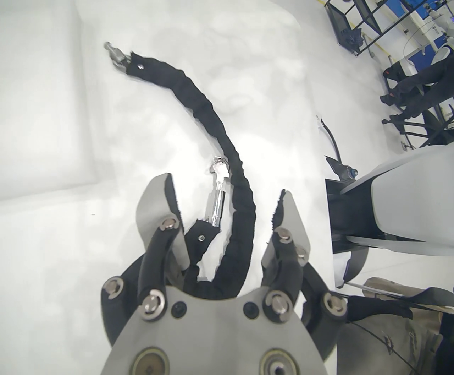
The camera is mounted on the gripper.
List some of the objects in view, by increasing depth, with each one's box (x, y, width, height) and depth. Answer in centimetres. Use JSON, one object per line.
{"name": "black fabric chain lock", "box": [126, 53, 130, 246], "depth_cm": 20.6}
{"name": "black metal rack", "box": [325, 0, 102, 56], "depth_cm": 196.9}

